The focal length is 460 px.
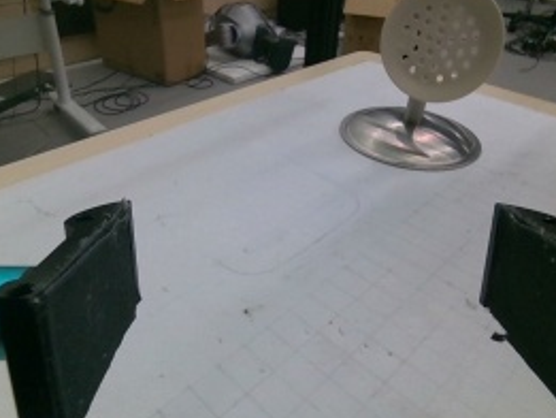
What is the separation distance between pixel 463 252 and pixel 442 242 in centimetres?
1.7

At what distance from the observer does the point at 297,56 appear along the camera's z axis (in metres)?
2.561

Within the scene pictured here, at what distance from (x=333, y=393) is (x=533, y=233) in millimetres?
187

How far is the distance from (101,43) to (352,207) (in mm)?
2468

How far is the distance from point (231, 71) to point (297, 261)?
7.374 feet

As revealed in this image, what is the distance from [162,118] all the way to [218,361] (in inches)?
13.02

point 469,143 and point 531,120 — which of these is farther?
point 531,120

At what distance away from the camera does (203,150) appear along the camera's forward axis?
458mm

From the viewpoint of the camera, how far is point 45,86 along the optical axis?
2.105 meters

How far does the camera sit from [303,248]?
345mm

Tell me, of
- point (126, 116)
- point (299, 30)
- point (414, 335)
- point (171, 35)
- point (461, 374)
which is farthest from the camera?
point (299, 30)

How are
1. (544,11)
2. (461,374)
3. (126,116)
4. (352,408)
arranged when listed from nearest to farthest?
(352,408), (461,374), (126,116), (544,11)

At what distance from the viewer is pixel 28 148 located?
172.7 cm

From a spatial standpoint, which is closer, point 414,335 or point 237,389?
point 237,389

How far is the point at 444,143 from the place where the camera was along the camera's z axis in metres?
0.491

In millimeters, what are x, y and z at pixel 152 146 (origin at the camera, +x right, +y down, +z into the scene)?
(-127, -63, 460)

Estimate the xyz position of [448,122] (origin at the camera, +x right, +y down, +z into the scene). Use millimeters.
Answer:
(193, -98, 530)

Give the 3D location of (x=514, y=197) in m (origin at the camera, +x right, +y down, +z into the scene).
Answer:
(0.210, -0.010, 0.417)

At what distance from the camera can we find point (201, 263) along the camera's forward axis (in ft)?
1.068

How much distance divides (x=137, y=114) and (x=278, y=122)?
66.31 inches

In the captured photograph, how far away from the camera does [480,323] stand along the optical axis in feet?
0.964

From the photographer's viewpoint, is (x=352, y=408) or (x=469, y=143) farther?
(x=469, y=143)

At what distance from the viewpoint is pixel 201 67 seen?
7.989 ft
